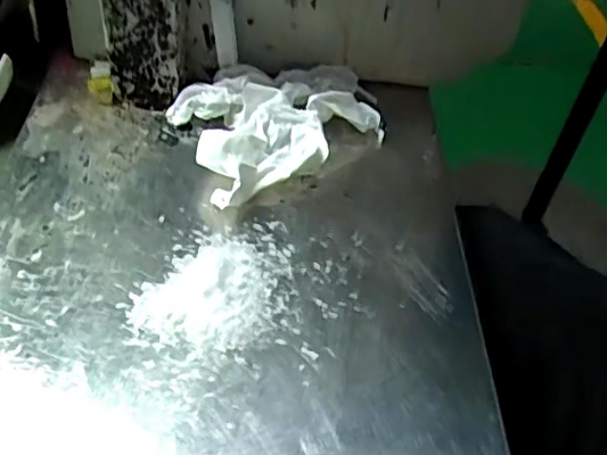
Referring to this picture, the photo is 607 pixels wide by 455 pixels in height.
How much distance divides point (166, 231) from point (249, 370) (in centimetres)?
8.6

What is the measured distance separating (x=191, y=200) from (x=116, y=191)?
0.126 feet

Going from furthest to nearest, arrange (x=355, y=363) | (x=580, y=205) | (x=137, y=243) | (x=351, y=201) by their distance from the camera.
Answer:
(x=580, y=205) > (x=351, y=201) > (x=137, y=243) > (x=355, y=363)

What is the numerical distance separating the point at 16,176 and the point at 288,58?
0.564 ft

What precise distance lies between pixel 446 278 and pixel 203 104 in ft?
0.528

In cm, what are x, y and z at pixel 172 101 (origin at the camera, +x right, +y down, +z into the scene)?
(-7.5, -7.2, 38.4)

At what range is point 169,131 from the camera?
14.59 inches

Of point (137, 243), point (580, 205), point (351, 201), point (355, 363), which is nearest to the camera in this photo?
point (355, 363)

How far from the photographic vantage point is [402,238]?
0.333 m

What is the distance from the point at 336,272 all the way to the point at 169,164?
0.357ft

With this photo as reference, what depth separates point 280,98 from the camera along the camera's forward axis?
37.0cm

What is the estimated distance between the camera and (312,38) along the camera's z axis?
0.402 m

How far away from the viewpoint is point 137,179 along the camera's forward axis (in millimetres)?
344

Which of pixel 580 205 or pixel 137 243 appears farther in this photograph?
pixel 580 205

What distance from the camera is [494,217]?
1.349 feet

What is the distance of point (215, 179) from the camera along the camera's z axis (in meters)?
0.338

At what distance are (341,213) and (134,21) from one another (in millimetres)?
147

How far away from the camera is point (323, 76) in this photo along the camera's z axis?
1.283ft

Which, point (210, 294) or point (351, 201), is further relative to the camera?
point (351, 201)

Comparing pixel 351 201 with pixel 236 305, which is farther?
pixel 351 201

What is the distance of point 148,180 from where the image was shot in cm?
34.4

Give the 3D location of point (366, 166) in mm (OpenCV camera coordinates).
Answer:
(34, -34, 373)

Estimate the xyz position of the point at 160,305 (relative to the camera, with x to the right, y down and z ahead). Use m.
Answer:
(-0.063, 0.034, 0.293)
